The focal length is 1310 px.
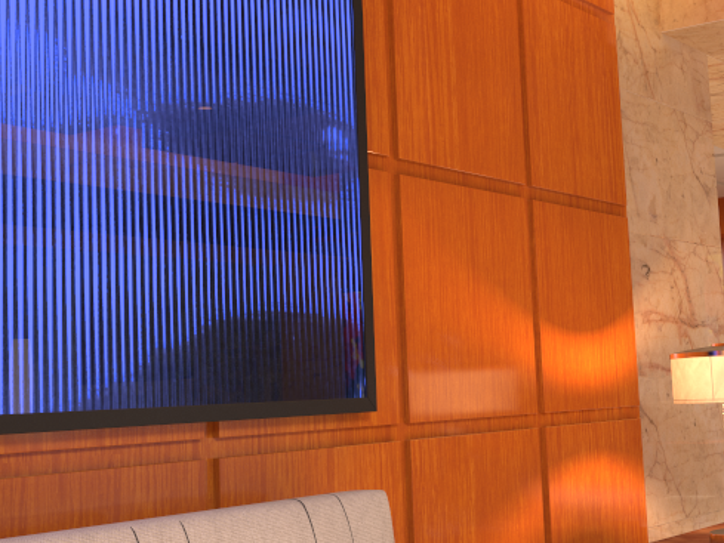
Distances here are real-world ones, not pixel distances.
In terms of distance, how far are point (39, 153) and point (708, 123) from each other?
13.2 ft

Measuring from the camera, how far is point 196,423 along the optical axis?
10.6ft

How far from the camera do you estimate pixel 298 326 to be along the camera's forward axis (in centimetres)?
348

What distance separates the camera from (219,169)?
3.30m

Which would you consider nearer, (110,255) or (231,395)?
(110,255)

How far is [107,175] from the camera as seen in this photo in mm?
3011

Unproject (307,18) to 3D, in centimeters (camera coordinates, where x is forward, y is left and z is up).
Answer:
(362, 15, 70)

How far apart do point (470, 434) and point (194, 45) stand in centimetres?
161

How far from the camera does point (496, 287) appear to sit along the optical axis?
4.37m

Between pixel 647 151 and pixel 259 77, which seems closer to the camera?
pixel 259 77

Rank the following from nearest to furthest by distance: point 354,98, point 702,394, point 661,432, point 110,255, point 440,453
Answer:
point 110,255 → point 354,98 → point 440,453 → point 702,394 → point 661,432

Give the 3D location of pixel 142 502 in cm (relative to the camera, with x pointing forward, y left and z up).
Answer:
(308, 50, -53)

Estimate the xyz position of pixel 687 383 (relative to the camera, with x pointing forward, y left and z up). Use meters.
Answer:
(4.37, -1.10, -0.38)

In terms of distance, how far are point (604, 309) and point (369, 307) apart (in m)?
1.56

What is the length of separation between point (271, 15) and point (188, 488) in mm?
1249

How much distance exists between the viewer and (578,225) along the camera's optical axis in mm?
4871

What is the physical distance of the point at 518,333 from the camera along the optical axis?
14.6 ft

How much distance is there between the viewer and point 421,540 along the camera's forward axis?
3916mm

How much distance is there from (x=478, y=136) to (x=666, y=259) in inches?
61.9

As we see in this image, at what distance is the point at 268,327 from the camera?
3391 millimetres

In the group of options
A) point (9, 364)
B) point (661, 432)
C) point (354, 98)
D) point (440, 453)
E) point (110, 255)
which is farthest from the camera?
point (661, 432)

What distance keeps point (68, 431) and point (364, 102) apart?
1353 mm

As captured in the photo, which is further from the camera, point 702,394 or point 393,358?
point 702,394
